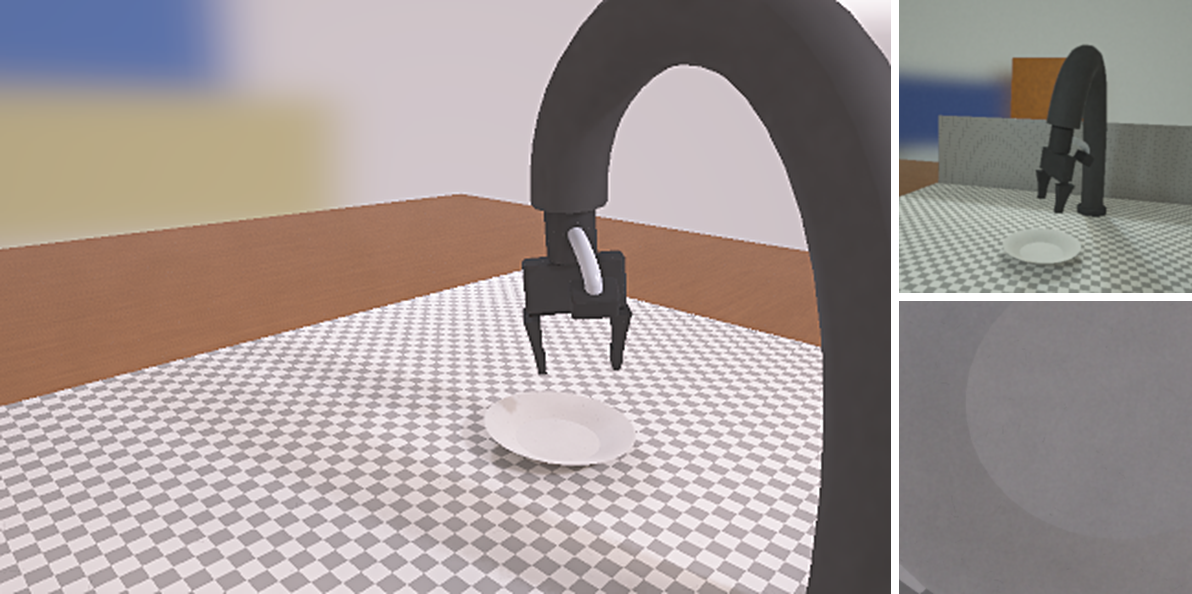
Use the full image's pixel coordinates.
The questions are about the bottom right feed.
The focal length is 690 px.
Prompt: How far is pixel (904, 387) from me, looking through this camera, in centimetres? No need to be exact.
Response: About 19 centimetres

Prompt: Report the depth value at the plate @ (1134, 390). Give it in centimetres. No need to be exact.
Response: About 19 centimetres

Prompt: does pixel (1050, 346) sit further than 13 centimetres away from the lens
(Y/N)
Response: Y

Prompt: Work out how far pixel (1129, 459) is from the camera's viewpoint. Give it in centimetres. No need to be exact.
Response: About 21 centimetres

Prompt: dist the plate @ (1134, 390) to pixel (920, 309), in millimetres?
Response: About 63 millimetres

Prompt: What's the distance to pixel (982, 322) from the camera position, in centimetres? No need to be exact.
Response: About 19 centimetres

